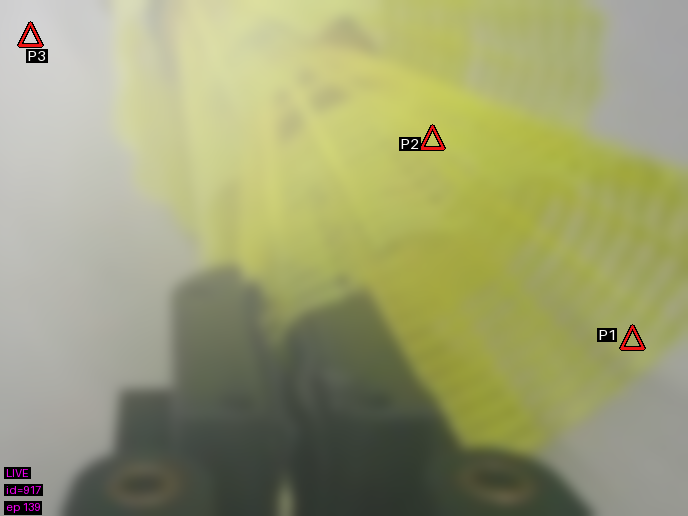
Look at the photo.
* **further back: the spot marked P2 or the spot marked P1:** spot marked P1
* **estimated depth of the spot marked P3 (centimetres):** 17.7
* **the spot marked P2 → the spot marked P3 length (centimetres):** 11.0
